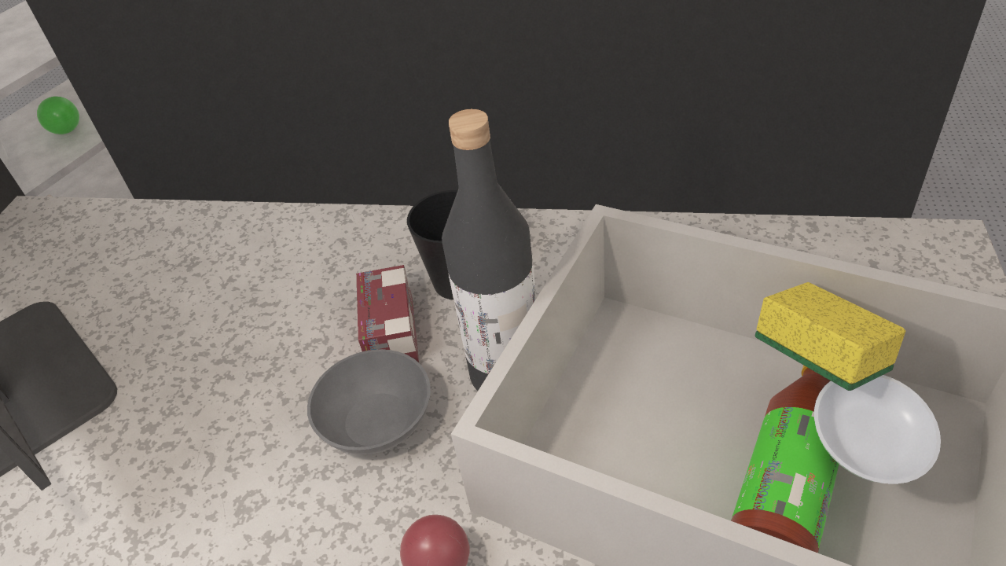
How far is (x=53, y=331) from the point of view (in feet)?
2.945

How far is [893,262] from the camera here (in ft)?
2.814

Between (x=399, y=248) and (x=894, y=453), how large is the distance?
1.895 ft

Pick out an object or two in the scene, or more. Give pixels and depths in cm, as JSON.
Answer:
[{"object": "ball", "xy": [435, 543], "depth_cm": 61.5}, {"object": "bowl", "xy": [878, 430], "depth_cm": 64.1}]

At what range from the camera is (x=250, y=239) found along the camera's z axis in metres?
0.997

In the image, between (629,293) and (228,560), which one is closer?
(228,560)

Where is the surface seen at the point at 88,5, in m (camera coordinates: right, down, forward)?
(-0.602, -0.403, 1.136)

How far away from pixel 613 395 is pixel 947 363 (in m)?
0.301

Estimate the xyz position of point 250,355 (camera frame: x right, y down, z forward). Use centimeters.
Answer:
(-27.6, 7.9, 85.3)

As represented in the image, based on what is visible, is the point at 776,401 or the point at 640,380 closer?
the point at 776,401

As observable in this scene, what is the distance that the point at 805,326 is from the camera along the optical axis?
2.105 ft

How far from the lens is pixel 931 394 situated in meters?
0.729

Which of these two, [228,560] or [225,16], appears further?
[225,16]

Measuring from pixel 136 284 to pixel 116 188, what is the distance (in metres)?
0.725

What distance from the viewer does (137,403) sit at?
821 mm

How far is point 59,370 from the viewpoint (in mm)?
852

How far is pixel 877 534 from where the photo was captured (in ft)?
2.096

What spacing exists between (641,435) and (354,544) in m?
0.277
